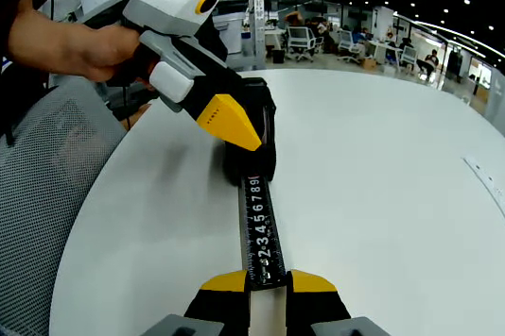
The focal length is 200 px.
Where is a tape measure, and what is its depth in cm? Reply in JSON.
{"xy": [265, 266], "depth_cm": 11.2}
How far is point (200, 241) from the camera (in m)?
0.144
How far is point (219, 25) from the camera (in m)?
0.904
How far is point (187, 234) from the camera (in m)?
0.149
